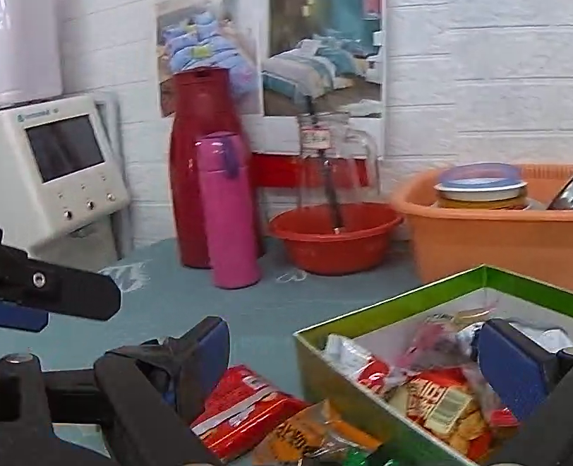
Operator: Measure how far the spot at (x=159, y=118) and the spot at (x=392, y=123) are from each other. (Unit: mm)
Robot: 415 mm
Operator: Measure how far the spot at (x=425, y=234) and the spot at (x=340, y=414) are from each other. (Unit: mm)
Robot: 252 mm
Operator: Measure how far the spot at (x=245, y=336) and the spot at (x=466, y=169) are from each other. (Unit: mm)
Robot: 334 mm
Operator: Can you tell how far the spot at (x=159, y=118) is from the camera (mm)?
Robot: 902 mm
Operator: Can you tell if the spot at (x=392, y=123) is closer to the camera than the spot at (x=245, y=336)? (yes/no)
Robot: no
